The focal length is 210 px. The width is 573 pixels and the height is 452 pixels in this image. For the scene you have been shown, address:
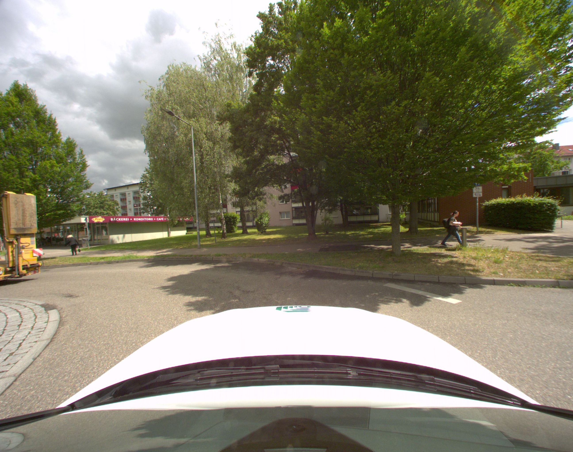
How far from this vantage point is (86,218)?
65.8 ft

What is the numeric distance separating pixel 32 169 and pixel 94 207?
57.7 m

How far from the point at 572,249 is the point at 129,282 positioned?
47.1 feet

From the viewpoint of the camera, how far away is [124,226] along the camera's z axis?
89.2 ft

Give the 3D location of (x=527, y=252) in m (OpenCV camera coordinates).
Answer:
(7.78, 0.89, 7.03)

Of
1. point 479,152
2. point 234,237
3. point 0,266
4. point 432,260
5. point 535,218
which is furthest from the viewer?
point 234,237

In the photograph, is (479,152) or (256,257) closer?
(479,152)

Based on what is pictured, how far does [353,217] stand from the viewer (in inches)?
1232

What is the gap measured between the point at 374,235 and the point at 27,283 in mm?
17231

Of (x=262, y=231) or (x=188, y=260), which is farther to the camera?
(x=262, y=231)

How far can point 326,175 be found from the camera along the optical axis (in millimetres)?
7757

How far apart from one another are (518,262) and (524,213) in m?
9.19

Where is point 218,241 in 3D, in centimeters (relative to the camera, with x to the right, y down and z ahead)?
(-631, 144, 1872)

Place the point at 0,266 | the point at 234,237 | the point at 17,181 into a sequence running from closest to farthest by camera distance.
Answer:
the point at 0,266 < the point at 17,181 < the point at 234,237

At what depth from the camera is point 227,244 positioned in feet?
51.3

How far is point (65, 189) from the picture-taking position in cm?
1308

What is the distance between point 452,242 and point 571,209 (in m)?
16.1

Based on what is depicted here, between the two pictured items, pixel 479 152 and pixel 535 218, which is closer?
pixel 479 152

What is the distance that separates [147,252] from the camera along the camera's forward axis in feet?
48.4

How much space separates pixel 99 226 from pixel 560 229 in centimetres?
4031

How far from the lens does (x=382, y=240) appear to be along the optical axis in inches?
468

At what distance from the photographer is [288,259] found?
841 centimetres

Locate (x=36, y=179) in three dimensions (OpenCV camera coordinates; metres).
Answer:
(-14.05, -2.47, 11.87)
